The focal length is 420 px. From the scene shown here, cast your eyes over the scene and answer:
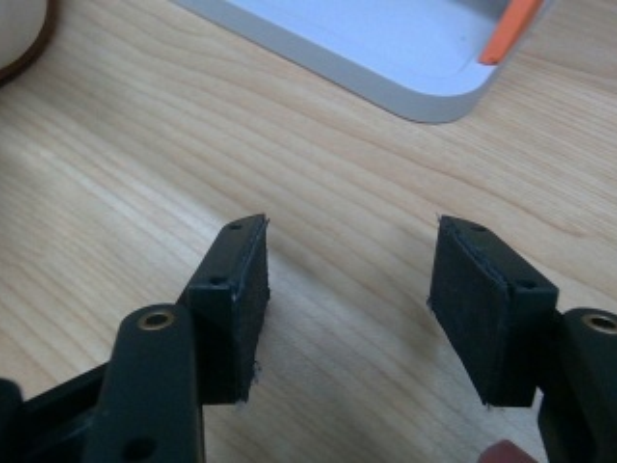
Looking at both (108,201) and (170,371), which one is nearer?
(170,371)

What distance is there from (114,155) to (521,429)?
0.459 feet

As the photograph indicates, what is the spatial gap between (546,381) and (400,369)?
4.2 centimetres

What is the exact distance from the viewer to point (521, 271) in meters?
0.07

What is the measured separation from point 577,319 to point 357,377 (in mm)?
54

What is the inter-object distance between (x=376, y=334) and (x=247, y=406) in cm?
3.7

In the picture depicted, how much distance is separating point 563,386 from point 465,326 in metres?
0.02

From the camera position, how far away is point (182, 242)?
0.12 metres

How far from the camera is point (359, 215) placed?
0.424ft

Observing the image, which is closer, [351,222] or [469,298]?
[469,298]

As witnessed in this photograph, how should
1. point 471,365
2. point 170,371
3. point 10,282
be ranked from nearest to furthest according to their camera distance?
1. point 170,371
2. point 471,365
3. point 10,282

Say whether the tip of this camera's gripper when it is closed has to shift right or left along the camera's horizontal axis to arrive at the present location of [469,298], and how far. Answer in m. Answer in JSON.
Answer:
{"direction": "right", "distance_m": 0.021}

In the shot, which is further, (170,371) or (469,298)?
(469,298)

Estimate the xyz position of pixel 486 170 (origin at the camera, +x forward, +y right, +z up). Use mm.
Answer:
(141, 60, 21)

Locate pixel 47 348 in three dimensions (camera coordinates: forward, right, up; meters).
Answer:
(0.104, -0.065, -0.029)

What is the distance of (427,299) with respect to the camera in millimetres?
116

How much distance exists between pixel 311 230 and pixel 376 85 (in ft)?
0.20

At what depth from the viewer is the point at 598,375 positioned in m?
0.05

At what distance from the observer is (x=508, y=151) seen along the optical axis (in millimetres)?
147

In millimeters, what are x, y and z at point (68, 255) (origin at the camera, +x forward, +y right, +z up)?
(117, -67, -7)

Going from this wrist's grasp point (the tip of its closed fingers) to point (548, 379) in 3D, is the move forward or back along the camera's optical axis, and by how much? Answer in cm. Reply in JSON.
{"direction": "back", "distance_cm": 4.5}

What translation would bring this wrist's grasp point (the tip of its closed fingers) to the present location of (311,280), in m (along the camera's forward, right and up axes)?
(0.005, -0.008, -0.007)

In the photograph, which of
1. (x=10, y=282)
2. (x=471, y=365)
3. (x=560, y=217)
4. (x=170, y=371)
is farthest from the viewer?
(x=560, y=217)

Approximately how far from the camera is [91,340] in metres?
0.11

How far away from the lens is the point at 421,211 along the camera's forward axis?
0.13m

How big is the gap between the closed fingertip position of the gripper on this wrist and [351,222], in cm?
1.8

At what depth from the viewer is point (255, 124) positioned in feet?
0.48
